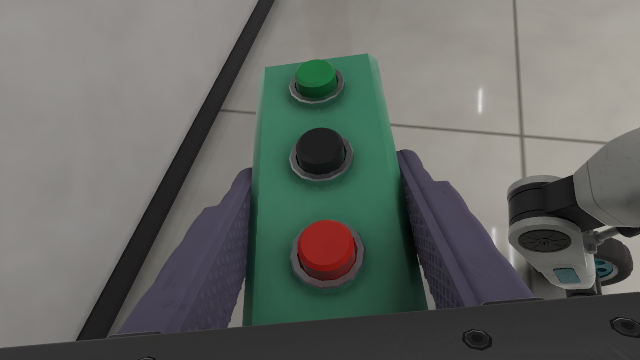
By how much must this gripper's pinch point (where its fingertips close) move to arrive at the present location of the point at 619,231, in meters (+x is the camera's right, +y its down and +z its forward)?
(0.533, 0.092, 0.520)

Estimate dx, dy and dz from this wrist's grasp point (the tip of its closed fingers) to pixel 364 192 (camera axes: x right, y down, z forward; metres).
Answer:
(0.014, 0.005, -0.042)

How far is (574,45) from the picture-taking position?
5.219 ft

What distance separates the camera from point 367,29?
1.81 metres

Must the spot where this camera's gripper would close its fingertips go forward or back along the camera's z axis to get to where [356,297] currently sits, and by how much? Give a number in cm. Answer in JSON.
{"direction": "back", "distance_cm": 6.7}

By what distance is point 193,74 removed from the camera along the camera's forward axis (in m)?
1.43

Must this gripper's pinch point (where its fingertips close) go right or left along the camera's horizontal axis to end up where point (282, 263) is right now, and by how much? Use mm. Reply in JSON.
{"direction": "left", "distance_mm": 18}

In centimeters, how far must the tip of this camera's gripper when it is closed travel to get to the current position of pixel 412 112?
135.1

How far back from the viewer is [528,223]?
0.71m

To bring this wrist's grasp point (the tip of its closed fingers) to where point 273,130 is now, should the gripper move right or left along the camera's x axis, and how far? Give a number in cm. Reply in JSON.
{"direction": "left", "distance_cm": 2.6}

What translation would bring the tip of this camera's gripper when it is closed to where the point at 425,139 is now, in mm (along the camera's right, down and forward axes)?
(363, -141, 1205)

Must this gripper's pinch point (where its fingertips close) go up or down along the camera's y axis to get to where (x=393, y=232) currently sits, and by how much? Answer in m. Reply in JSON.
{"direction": "down", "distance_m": 0.019}

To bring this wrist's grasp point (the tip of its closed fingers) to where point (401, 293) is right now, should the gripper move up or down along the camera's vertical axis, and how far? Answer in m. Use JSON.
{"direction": "down", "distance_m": 0.039}

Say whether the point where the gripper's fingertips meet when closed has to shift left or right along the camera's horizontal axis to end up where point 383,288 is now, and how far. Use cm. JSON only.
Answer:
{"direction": "right", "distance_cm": 1.8}

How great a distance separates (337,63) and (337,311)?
132mm

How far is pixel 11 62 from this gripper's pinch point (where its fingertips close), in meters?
0.89

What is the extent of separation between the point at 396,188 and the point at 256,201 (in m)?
0.06

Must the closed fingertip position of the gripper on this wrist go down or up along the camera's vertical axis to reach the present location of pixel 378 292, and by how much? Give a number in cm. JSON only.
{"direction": "down", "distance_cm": 3.9}

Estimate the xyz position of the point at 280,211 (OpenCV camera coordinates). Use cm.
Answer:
(-1.6, 1.3, 16.6)
